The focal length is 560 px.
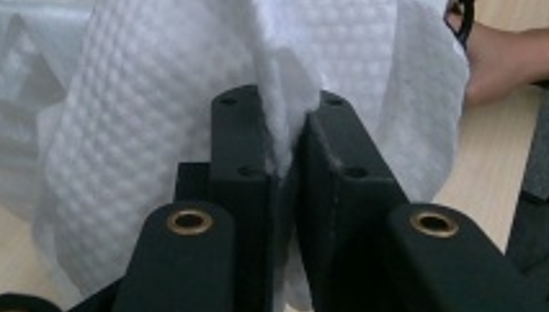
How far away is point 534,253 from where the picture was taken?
1.832 ft

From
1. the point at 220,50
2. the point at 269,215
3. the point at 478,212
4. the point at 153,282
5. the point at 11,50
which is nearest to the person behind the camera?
the point at 153,282

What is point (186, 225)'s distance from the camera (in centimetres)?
7.3

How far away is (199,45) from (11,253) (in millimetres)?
328

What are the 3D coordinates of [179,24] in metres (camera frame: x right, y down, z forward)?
(-0.020, -0.028, 0.115)

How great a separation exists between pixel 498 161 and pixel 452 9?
0.527 feet

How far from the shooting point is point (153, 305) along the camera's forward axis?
5.8 centimetres

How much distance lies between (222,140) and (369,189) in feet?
0.078

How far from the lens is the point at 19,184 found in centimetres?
23.9

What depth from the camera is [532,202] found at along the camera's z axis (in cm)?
62.0

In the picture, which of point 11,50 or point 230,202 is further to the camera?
point 11,50

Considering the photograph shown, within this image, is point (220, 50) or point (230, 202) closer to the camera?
point (230, 202)

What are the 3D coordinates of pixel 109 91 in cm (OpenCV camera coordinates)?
(-3.6, -1.4, 11.9)

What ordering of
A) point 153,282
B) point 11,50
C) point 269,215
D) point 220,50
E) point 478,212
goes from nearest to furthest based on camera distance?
point 153,282, point 269,215, point 220,50, point 11,50, point 478,212

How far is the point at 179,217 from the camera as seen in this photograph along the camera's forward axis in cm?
7.3

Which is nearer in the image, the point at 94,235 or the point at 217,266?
the point at 217,266

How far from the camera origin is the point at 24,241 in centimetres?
38.7

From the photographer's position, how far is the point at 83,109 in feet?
0.402

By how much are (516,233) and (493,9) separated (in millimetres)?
218

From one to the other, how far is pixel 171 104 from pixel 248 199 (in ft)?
0.149

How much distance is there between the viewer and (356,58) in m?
0.128

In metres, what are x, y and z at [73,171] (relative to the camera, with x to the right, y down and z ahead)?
(-0.046, 0.004, 0.124)

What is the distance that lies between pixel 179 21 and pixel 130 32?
11 millimetres
